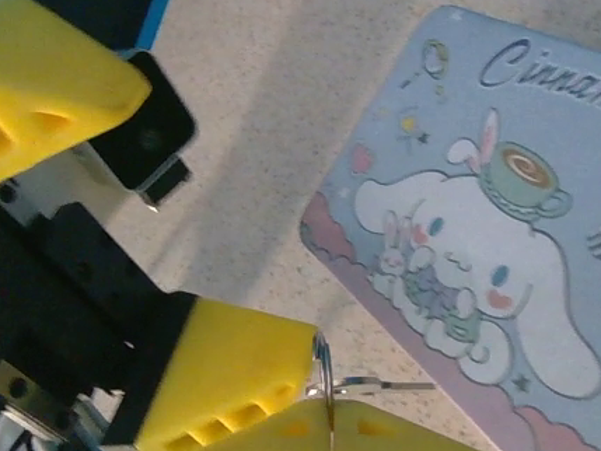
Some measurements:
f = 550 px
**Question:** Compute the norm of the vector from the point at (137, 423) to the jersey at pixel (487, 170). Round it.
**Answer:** I don't see the jersey anywhere in the frame.

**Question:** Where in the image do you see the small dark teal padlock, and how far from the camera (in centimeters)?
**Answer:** This photo doesn't show any small dark teal padlock.

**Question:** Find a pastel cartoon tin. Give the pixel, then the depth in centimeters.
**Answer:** (575, 234), 17 centimeters

